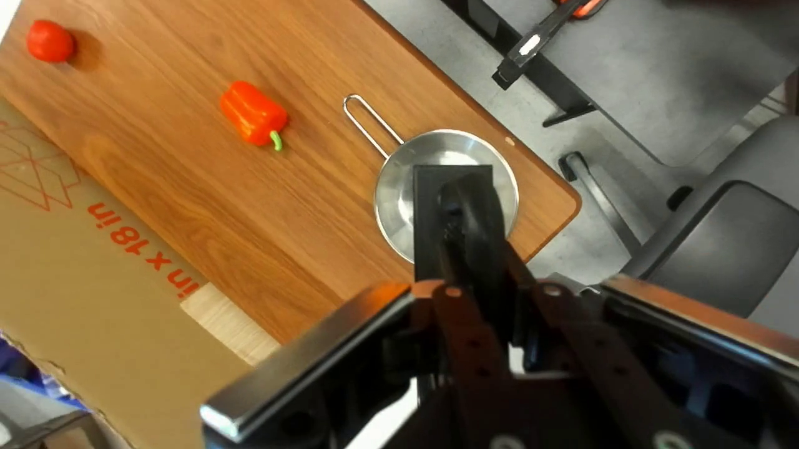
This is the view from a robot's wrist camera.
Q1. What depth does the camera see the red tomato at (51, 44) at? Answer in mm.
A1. 474 millimeters.

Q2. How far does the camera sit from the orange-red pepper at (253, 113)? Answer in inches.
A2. 17.2 inches.

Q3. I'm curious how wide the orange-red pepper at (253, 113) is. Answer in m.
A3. 0.045 meters.

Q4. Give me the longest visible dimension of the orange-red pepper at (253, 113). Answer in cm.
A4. 6.4 centimeters.

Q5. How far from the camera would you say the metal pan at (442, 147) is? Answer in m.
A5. 0.440 meters.

